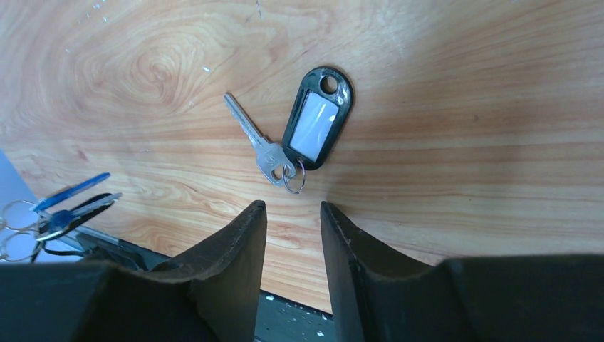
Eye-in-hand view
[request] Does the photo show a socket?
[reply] No
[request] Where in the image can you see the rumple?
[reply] I don't see a rumple.
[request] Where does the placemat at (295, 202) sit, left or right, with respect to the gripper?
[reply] I can't tell, because I don't see any placemat.
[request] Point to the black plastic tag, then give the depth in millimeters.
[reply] (317, 121), 125 mm
